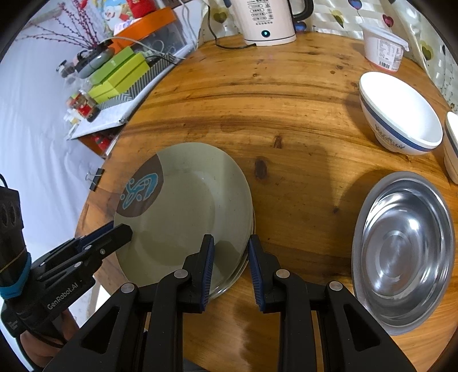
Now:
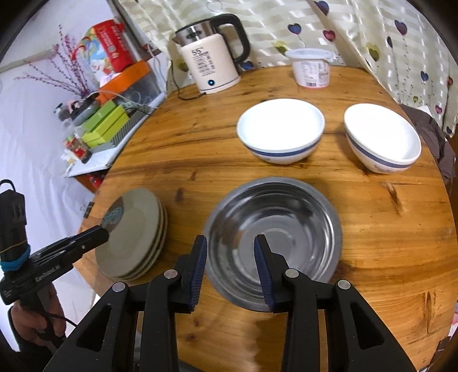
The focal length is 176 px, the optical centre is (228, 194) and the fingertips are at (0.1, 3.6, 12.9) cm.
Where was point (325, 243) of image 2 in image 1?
[439, 254]
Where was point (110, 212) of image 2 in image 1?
[137, 181]
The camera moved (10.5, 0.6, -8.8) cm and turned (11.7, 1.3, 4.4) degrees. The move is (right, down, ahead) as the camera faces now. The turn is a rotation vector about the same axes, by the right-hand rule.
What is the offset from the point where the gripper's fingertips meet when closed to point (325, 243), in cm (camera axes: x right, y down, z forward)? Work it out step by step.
Same point in image 1: (439, 254)
Lens distortion: too large to triangulate
Estimated depth ≈ 13.2 cm
Right of the camera ≈ 8.5 cm
Down from the camera ≈ 4.3 cm
Offset = (right, down, depth) - fingertips = (8.5, 4.3, 13.2) - (0.1, 3.6, 12.9) = (8.4, 0.7, 0.3) cm
Is that point where the fingertips would close? no
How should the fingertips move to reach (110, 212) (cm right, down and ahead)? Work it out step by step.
Same point in image 1: (137, 181)
Lens distortion: too large to triangulate
Estimated depth ≈ 26.3 cm
Right of the camera ≈ -21.1 cm
Down from the camera ≈ 3.3 cm
Offset = (right, down, depth) - fingertips = (-21.1, 3.3, 26.3) - (0.1, 3.6, 12.9) = (-21.2, -0.3, 13.4) cm
Is that point where the fingertips would close? no
